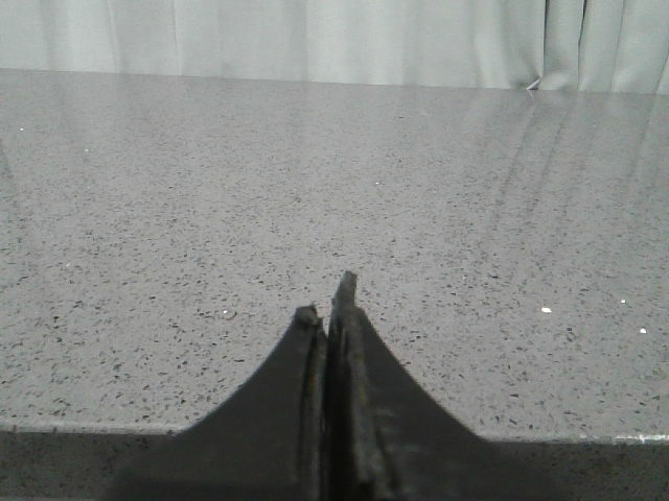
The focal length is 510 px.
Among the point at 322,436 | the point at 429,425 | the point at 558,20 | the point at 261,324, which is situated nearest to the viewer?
the point at 429,425

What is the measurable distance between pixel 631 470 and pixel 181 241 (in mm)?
249

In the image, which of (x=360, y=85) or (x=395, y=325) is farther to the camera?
(x=360, y=85)

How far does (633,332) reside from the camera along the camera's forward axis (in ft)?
0.809

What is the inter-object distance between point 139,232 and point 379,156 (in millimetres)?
231

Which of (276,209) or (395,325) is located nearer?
(395,325)

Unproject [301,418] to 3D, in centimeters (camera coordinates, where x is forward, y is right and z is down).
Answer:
(7.1, -0.5, 2.7)

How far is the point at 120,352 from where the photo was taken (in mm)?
221

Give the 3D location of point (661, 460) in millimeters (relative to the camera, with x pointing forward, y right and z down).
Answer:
(192, 121, 87)

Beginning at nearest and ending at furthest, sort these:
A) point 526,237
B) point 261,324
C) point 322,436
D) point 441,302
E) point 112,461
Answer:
point 322,436, point 112,461, point 261,324, point 441,302, point 526,237

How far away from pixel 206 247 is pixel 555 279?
7.90 inches

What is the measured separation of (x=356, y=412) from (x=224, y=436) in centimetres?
2.1

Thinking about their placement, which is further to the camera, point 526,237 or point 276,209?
point 276,209

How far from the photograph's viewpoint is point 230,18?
71.1 centimetres

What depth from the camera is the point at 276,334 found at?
235 mm

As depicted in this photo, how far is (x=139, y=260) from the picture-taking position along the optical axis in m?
0.289

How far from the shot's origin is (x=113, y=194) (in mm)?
368

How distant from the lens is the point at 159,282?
0.885 feet

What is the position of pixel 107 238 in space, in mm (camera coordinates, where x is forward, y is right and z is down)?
(310, -137, 7)

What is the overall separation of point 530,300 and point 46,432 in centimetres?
22.3

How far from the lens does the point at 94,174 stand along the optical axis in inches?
15.71

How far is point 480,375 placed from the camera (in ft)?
0.708

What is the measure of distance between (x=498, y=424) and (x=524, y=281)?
0.361ft
